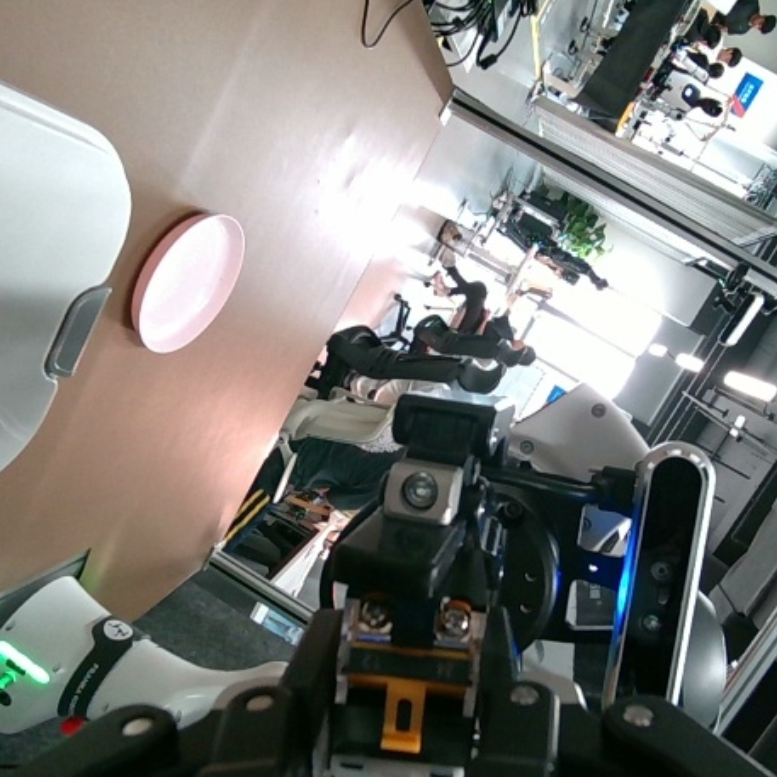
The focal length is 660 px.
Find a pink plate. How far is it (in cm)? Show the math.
Position in the image: (186, 279)
Edge pixels: (144, 343), (229, 216)
Size in pixels = √((229 - 144)² + (343 - 216)²) = 153 px
Physical size ≈ 18.6 cm
Distance = focal length · physical size / size in pixels = 660 · 18.6 / 153 = 80.2 cm
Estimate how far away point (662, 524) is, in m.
0.291
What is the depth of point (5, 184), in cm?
31.4
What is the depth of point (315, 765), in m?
0.127
